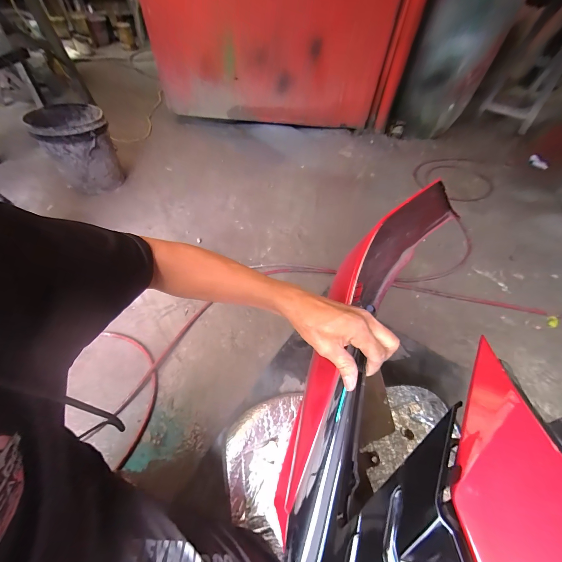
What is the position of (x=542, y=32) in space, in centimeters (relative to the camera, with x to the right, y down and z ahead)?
(172.7, -163.8, 163.7)

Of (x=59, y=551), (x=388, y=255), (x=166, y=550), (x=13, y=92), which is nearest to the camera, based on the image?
(x=59, y=551)

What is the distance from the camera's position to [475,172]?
4.615 feet

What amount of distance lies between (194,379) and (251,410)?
7.99 inches

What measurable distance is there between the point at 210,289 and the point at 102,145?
1.199 metres

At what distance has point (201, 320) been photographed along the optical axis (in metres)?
0.870

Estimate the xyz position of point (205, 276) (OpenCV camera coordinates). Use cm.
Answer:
(-10.8, -0.7, 35.6)

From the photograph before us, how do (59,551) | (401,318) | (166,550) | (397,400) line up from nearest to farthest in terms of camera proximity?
(59,551) → (166,550) → (397,400) → (401,318)

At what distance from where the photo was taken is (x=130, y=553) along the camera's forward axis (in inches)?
13.87

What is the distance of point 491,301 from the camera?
36.62 inches

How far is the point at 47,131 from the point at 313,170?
119.5cm

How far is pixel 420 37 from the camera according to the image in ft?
4.032

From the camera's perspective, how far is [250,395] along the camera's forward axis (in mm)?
714

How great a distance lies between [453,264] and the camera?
1.026 metres

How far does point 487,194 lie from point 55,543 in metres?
1.859

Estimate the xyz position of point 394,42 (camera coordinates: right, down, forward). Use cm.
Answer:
(53.5, -112.4, 117.1)

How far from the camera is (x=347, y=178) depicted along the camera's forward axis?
140.2cm

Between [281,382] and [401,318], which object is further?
[401,318]

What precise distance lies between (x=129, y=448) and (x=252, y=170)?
139.1 centimetres

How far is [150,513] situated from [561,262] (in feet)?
5.161

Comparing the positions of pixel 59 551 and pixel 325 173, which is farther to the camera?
pixel 325 173

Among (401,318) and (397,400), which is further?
(401,318)

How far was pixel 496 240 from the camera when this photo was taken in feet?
3.680
